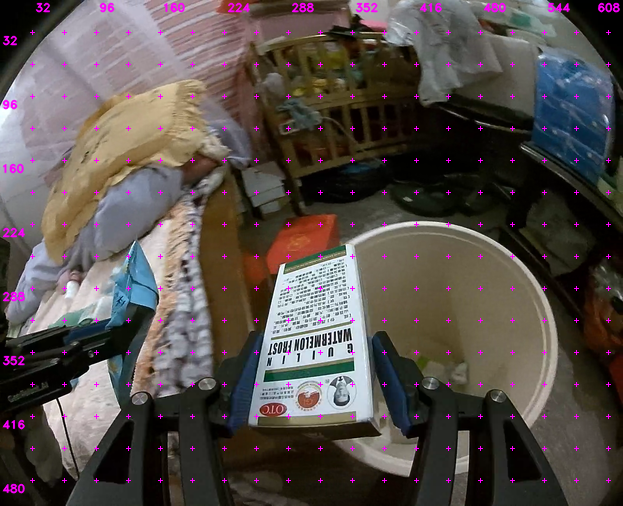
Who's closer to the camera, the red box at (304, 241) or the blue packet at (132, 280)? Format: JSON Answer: {"value": "blue packet"}
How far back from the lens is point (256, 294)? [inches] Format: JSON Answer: {"value_in": 11.8}
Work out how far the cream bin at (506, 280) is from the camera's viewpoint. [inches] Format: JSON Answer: {"value_in": 8.4}
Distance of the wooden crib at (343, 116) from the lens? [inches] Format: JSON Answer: {"value_in": 33.8}
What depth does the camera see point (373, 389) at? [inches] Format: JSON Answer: {"value_in": 3.0}
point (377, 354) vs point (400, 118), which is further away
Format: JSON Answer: {"value": "point (400, 118)"}
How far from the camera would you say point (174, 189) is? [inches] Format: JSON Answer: {"value_in": 16.6}
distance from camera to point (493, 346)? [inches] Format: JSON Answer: {"value_in": 9.8}
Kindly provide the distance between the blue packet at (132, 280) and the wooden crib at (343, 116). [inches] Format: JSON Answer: {"value_in": 40.8}
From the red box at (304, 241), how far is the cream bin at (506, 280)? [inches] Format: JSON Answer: {"value_in": 27.2}
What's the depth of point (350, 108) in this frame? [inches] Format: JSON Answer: {"value_in": 33.0}
